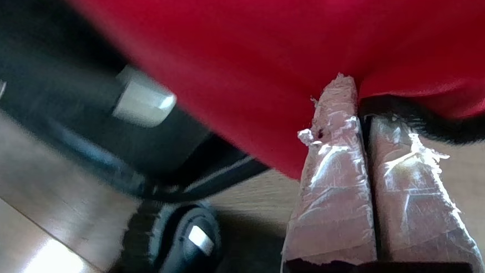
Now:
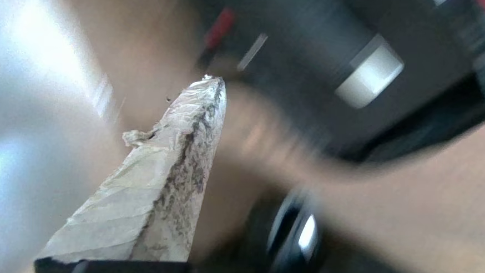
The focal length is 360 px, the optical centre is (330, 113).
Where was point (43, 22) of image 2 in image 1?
out of view
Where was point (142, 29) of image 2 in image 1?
out of view
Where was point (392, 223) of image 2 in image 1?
[277, 186]
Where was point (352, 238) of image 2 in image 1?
[242, 206]
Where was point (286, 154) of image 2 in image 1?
hidden
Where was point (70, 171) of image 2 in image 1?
out of view
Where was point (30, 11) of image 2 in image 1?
out of view
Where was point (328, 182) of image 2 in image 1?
hidden
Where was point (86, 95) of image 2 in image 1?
out of view
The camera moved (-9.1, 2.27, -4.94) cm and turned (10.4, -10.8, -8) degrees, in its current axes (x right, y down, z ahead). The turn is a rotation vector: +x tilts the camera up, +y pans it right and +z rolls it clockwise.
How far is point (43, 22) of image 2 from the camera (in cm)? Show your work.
Match in image 1: out of view, so can't triangulate
Estimated depth ≈ 62.6 cm
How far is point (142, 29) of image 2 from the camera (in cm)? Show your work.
Match in image 1: out of view, so can't triangulate
Estimated depth ≈ 54.7 cm
